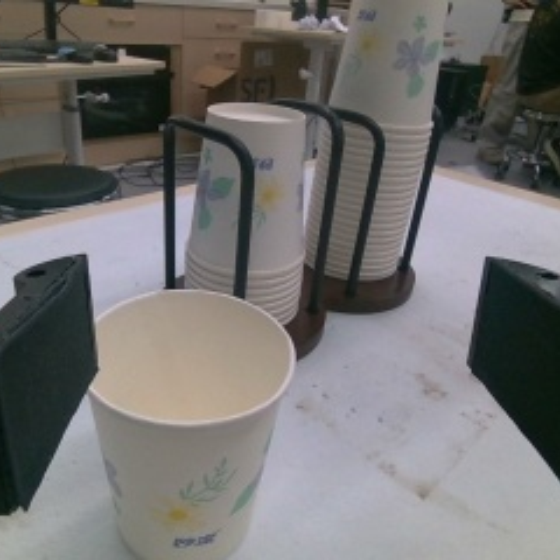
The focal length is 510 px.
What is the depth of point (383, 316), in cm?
34.4
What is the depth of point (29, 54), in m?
1.40
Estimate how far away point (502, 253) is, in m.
0.45
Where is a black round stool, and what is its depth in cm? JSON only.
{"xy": [29, 192], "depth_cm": 111.5}
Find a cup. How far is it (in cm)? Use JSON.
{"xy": [194, 351], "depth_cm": 19.9}
